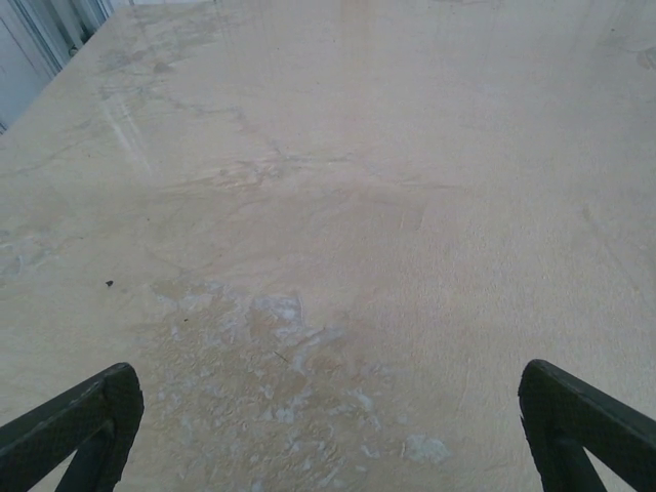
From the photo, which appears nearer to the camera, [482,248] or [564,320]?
[564,320]

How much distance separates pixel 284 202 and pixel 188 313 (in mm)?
78

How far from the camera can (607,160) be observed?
0.222 metres

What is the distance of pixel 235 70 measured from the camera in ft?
1.036

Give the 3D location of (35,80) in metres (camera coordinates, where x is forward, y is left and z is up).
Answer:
(0.376, 0.275, 0.155)

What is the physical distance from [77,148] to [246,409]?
0.723ft

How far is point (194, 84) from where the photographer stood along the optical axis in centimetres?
30.7

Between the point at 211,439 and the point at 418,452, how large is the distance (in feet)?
0.248

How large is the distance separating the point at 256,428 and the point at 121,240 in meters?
0.127

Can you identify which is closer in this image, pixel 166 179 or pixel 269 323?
pixel 269 323

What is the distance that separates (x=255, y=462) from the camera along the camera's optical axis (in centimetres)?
14.2

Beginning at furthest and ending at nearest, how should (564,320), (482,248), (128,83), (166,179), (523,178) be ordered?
(128,83) → (166,179) → (523,178) → (482,248) → (564,320)

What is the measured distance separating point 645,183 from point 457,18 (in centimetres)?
21.6

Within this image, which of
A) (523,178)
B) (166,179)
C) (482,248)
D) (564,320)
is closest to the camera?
(564,320)

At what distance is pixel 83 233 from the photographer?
21.8 centimetres

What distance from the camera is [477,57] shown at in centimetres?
30.0

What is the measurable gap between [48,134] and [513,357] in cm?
32.2

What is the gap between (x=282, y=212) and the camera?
0.216m

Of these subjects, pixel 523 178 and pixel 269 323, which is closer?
pixel 269 323

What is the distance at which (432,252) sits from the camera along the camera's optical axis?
19.2 centimetres

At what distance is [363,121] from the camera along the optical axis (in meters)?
0.261

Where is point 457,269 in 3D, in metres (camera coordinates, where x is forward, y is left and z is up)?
(0.185, -0.062, -0.012)

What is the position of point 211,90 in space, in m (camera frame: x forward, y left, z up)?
(0.299, 0.084, 0.115)
